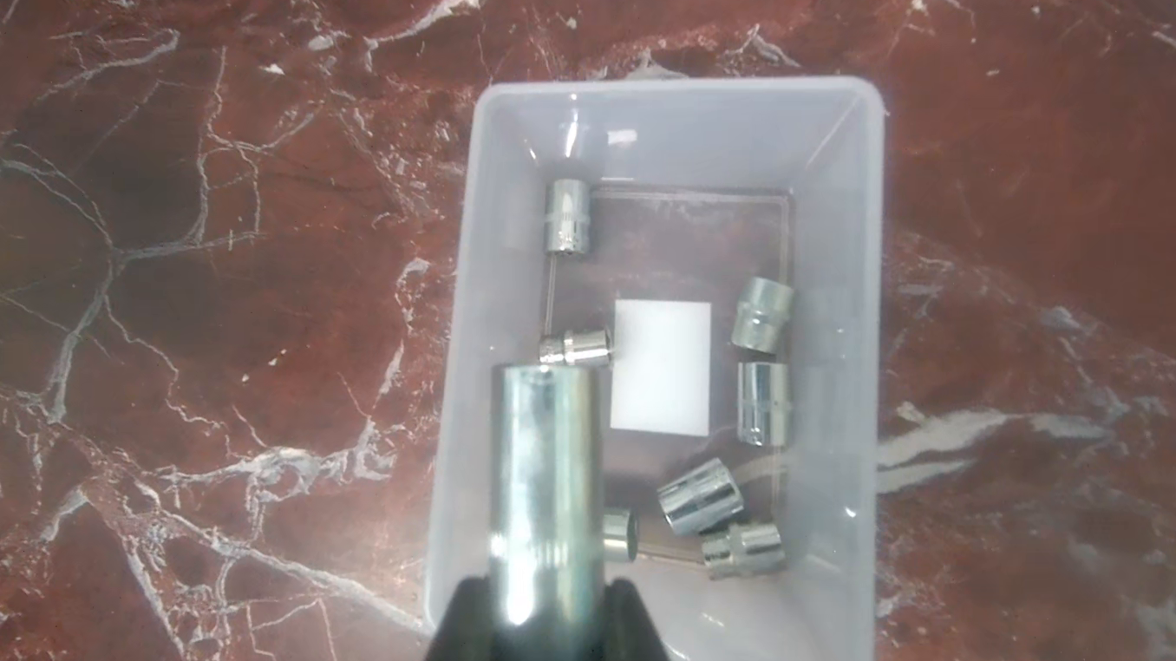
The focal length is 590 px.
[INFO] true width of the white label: 3.6 cm.
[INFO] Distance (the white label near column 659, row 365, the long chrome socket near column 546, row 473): 14.7 cm.
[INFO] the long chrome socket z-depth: 8.1 cm.
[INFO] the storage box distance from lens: 16.5 cm.
